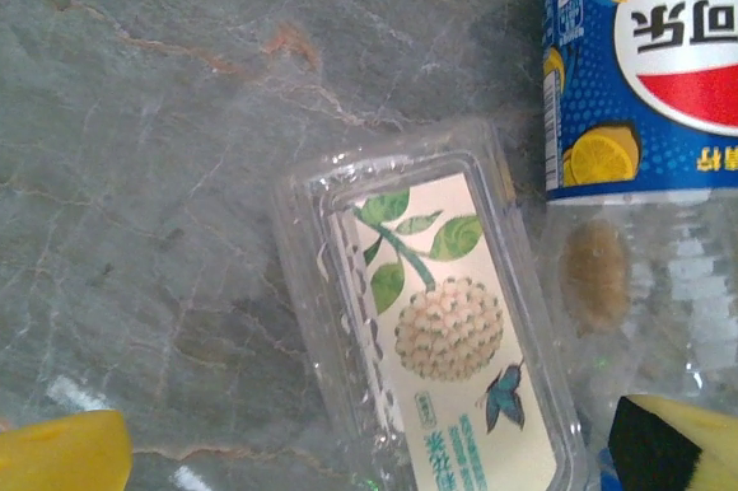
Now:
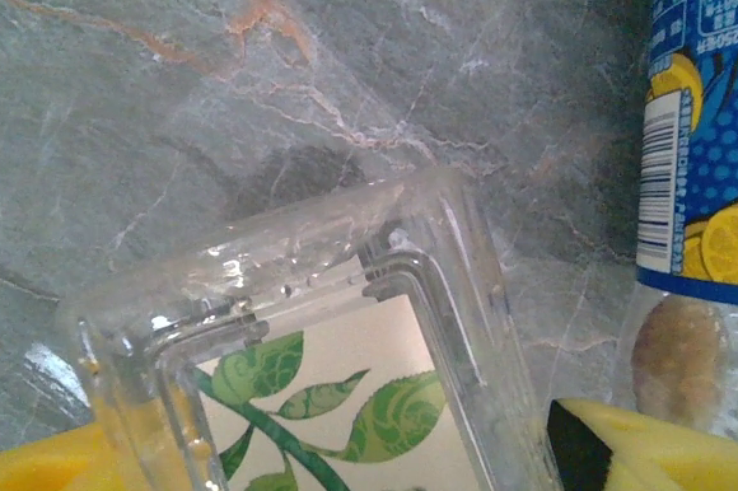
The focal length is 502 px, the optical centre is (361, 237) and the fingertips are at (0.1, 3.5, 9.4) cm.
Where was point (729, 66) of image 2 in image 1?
[574, 51]
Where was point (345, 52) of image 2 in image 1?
[340, 62]
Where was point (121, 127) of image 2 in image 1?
[192, 118]
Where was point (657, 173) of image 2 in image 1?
[549, 125]
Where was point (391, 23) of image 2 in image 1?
[371, 41]
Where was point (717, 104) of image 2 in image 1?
[570, 75]
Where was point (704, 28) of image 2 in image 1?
[561, 30]
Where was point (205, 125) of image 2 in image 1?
[248, 114]
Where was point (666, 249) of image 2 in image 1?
[555, 173]
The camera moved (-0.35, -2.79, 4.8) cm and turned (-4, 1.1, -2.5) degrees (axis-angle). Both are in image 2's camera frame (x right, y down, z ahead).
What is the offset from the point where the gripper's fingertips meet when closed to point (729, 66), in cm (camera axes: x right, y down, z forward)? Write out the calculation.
Same point in image 1: (574, 51)
Lens distortion: small
Without the rotation = (574, 51) rotated by (4, -1.1, 2.5) degrees = (577, 21)
Parallax in x = 577 − 729 = -152 px
Pixels from centre = 577 − 361 = 216 px
Depth = (focal length × move right − pixels from centre × move ahead) ÷ parallax = (502 × (-0.35) − 216 × 4.8) ÷ (-152) = (-175.7 − 1036.8) ÷ (-152) = -1212.5 ÷ (-152) = 8.0 cm
Right of the camera = (x − centre x) × depth ÷ focal length = (729 − 361) × 8.0 ÷ 502 = 5.9 cm
Down from the camera = (y − centre y) × depth ÷ focal length = (66 − 237) × 8.0 ÷ 502 = -2.7 cm
From the fingertips = (right, down, depth) − fingertips = (5.9, -2.7, 8.0) − (0.1, 3.5, 9.4) = (5.8, -6.2, -1.4) cm
If I closed now, would that point be between the fingertips? no
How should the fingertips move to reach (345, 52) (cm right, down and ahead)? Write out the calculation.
Same point in image 1: (340, 62)
Lens distortion: small
Without the rotation = (340, 62) rotated by (4, -1.1, 2.5) degrees = (338, 20)
Parallax in y = 20 − 52 = -32 px
Pixels from centre = 20 − 237 = -217 px
Depth = (focal length × move down − pixels from centre × move ahead) ÷ parallax = (502 × (-2.79) − (-217) × 4.8) ÷ (-32) = (-1400.58 − (-1041.6)) ÷ (-32) = -358.98 ÷ (-32) = 11.2 cm
Right of the camera = (x − centre x) × depth ÷ focal length = (345 − 361) × 11.2 ÷ 502 = -0.4 cm
Down from the camera = (y − centre y) × depth ÷ focal length = (52 − 237) × 11.2 ÷ 502 = -4.1 cm
From the fingertips = (right, down, depth) − fingertips = (-0.4, -4.1, 11.2) − (0.1, 3.5, 9.4) = (-0.5, -7.6, 1.8) cm
If I closed now, would that point be between the fingertips? no
